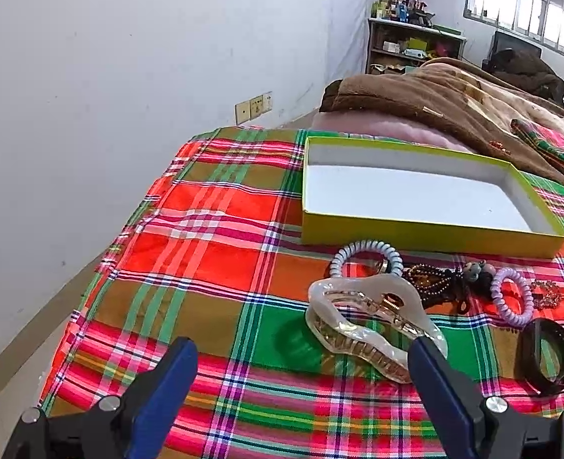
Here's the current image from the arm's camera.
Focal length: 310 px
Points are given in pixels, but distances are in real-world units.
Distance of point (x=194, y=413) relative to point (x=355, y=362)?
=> 0.103 m.
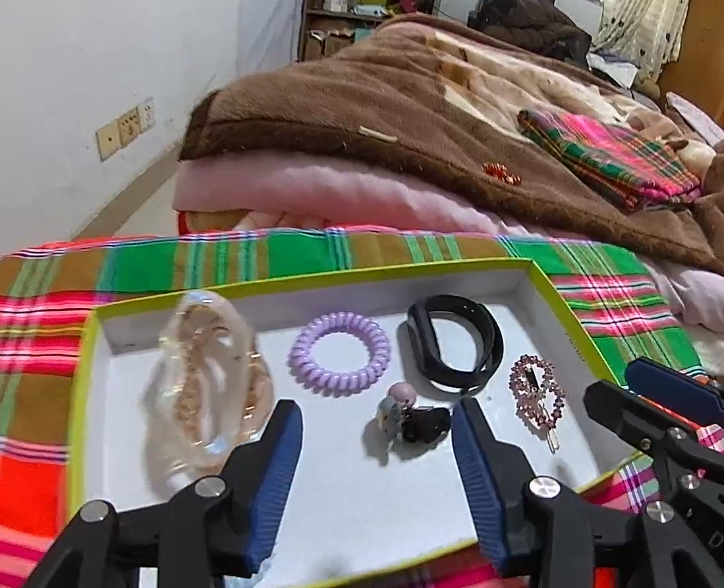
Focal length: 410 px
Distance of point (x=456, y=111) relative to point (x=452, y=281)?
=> 0.404 m.
